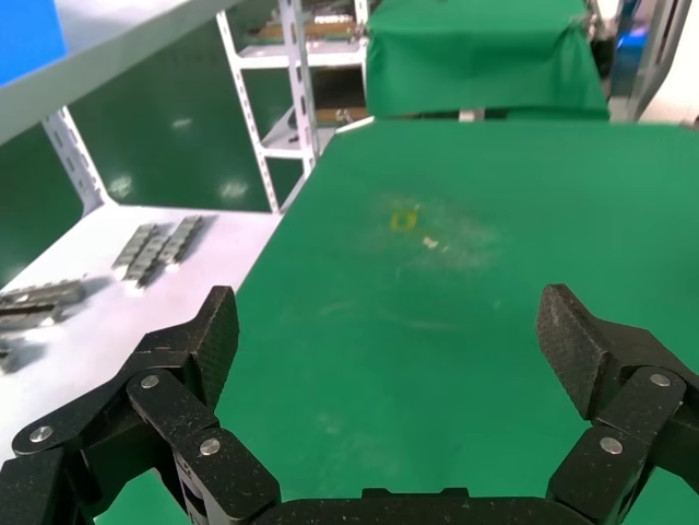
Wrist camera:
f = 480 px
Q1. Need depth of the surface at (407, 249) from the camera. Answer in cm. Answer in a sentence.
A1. The camera is 57.0 cm from the surface at (407, 249).

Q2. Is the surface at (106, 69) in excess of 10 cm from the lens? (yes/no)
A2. Yes

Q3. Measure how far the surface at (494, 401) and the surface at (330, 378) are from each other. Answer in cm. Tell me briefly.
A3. About 14.5 cm.

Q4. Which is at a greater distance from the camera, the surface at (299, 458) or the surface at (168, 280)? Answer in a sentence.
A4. That would be the surface at (168, 280).

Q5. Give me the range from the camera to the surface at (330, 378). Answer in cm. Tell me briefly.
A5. Around 43.5 cm.

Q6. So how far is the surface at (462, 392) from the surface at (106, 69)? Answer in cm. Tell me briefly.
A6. 36.9 cm or so.

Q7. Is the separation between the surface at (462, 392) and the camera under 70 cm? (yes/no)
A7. Yes

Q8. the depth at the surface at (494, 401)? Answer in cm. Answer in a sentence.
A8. It's 40.3 cm away.

